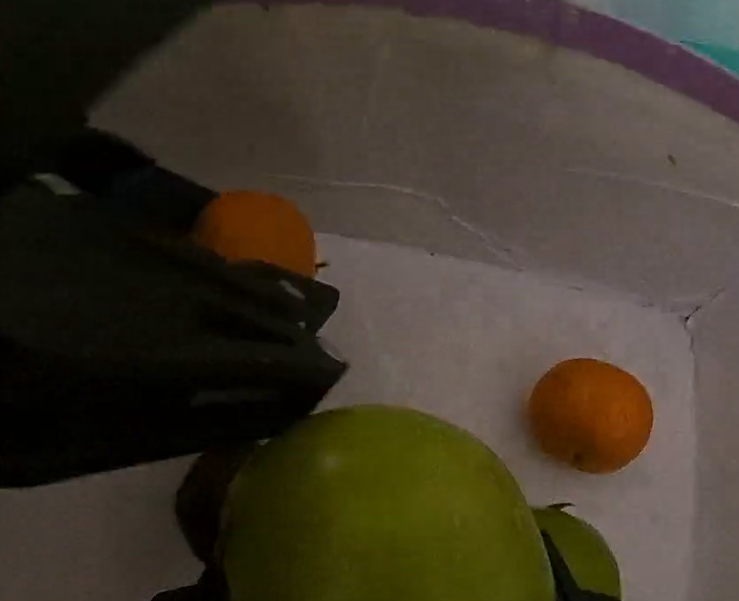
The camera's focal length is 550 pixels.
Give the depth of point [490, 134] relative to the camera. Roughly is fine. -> 162 mm
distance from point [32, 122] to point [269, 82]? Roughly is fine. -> 125 mm
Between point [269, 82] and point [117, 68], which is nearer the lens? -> point [117, 68]
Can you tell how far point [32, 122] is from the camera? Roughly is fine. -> 44 mm
